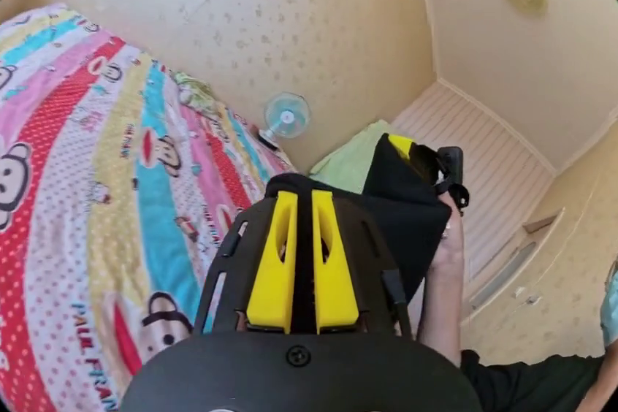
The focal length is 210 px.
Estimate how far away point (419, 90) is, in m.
3.172
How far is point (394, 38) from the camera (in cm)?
213.4
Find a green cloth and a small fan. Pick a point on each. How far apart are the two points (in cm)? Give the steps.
Green cloth: pixel (348, 167), depth ≈ 293.9 cm
Small fan: pixel (287, 116), depth ≈ 185.6 cm
Offset in the image plane ≈ 83.9 cm
Depth offset = 293.9 − 185.6 = 108.3 cm
Distance = √(offset in the image plane² + depth offset²) = √(83.9² + 108.3²) = 137.0 cm
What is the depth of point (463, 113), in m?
2.803
